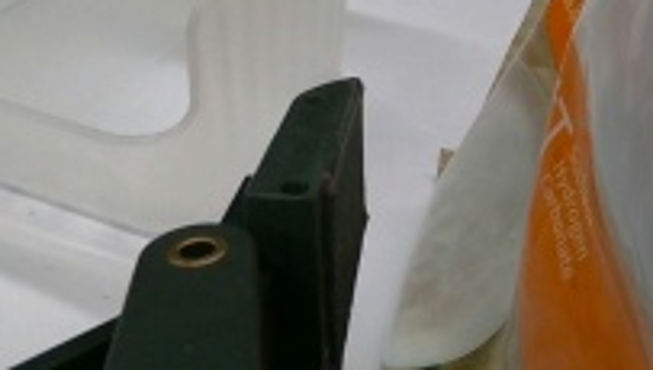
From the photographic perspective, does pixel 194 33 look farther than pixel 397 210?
No

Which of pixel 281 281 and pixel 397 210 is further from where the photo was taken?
pixel 397 210

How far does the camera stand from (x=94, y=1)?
0.289 meters

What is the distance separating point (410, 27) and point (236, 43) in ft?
0.501

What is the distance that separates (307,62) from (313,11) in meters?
0.021

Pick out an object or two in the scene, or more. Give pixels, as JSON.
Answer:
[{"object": "bag", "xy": [612, 210]}]

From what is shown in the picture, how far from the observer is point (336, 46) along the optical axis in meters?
0.303

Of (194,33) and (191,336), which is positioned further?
(194,33)

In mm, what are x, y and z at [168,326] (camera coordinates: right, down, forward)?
(-14, 12, 66)

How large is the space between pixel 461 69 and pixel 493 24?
0.150 ft

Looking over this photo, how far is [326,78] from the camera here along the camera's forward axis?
12.01 inches

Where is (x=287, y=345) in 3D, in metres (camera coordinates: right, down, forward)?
(-0.004, 0.018, 0.083)

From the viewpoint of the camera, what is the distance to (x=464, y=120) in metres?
0.295

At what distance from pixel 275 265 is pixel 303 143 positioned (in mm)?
17

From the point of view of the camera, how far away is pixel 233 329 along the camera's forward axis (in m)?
0.065

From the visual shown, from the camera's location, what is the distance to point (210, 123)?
0.226m

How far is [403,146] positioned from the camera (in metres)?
0.285

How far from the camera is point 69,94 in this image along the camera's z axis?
29.4cm
